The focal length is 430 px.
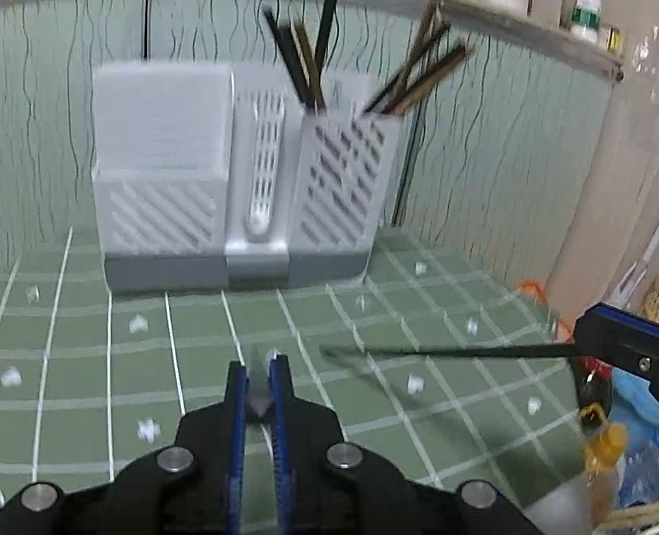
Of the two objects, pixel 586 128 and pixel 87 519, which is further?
pixel 586 128

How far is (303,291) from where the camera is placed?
0.389 m

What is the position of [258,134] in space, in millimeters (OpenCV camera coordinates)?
(-50, -98, 305)

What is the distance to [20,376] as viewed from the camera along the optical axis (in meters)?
0.239

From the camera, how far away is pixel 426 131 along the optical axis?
0.701m

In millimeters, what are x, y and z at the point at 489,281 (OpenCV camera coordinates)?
(182, 15, 467)

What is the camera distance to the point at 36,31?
502 mm

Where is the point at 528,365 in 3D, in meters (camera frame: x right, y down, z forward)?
(0.185, 0.087, 0.361)

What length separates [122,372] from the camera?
27.0 cm

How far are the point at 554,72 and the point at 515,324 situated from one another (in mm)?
544

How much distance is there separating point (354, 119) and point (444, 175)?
1.565 feet

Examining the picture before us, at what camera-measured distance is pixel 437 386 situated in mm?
322

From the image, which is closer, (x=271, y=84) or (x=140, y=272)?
(x=140, y=272)

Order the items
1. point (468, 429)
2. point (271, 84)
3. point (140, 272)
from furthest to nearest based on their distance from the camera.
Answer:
point (271, 84) → point (140, 272) → point (468, 429)

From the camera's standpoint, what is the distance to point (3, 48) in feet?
1.638

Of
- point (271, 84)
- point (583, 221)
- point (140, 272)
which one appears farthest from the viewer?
point (583, 221)

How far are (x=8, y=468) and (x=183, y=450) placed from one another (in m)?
0.205

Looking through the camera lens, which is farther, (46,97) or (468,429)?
(46,97)

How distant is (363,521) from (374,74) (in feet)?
2.254

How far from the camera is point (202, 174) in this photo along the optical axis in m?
0.308

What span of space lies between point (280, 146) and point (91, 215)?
1.814ft

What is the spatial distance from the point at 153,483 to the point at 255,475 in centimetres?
18.3

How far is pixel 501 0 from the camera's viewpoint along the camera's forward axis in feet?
2.096
